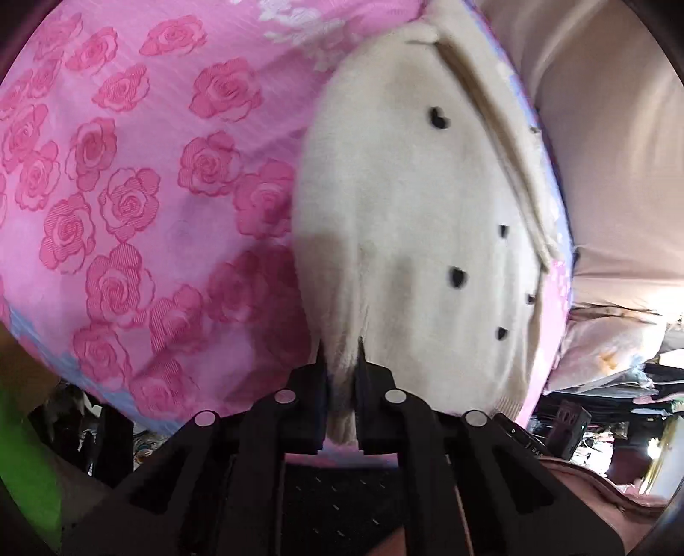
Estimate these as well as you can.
[request] Check whether the distance from the camera to the cream sweater seen at (419, 239) is below 0.37 m. (Y/N)
[reply] Y
[request] dist the surface at (494, 283) to the surface at (346, 376)? I need it in meters.
[reply] 0.232
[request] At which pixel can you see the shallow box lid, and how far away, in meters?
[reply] Shallow box lid not found
